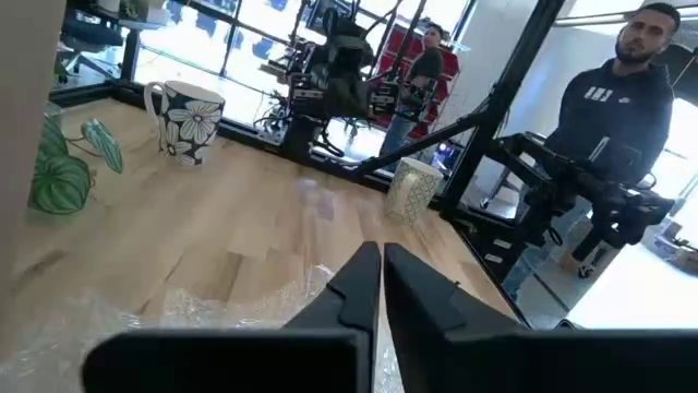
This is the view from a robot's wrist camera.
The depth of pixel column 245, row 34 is 100.3 inches.
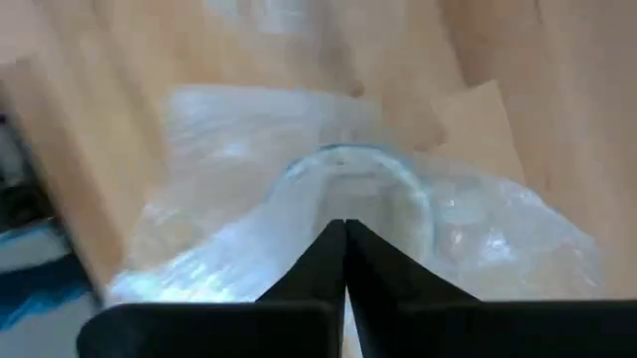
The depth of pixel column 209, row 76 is 10.6 inches.
